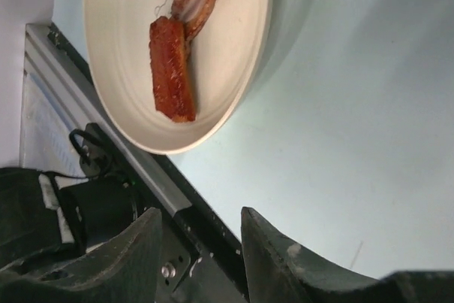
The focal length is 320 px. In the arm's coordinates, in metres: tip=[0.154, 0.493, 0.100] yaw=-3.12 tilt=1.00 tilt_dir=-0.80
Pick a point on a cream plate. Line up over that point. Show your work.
Cream plate: pixel (229, 40)
Where the gripper would land: (296, 184)
Error right in the picture ≈ -0.054 m
Error up in the picture ≈ 0.091 m
Picture right, in the arm's axes = (cos(yaw), sin(yaw)) = (cos(-3.12), sin(-3.12)) = (-1.000, -0.022)
Picture up, in the arm's axes = (-sin(yaw), cos(yaw)) = (0.022, -1.000)
Move = error right · picture right + error up · picture up = -0.054 · (-1.000, -0.022) + 0.091 · (0.022, -1.000) = (0.056, -0.090) m
Goal = tip + move = (0.154, 0.493) + (0.056, -0.090) = (0.210, 0.403) m
Length of the move = √(0.056² + (-0.090)²) = 0.106 m
Lined up before moving (within 0.02 m)? 0.106 ≥ 0.02, so no
